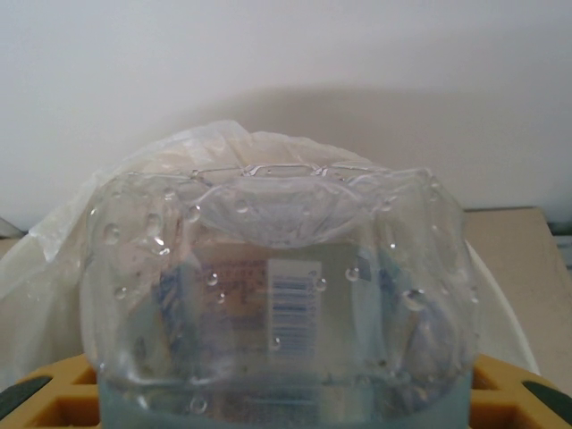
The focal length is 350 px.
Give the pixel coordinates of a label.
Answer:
(290, 300)

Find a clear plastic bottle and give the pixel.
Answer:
[282, 250]

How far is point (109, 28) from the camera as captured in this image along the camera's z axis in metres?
0.298

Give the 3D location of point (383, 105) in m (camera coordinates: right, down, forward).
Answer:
(0.100, -0.107, 0.351)

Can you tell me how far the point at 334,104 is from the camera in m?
0.354

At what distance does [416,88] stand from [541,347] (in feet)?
1.037

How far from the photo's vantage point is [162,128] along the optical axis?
0.397 m

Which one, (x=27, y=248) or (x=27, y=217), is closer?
(x=27, y=248)

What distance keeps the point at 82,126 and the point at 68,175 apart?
11.9 cm

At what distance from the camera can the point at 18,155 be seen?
17.99 inches

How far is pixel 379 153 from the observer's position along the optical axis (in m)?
0.411

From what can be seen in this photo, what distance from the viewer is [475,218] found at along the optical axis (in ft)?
1.584

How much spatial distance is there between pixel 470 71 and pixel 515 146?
0.127 metres

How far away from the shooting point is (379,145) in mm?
401

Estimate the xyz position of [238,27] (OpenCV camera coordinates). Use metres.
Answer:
(-0.038, -0.154, 0.291)

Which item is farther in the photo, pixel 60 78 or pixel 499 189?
pixel 499 189

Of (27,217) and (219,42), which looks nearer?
(219,42)

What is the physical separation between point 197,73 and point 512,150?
0.349 metres

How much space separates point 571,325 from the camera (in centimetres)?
39.4
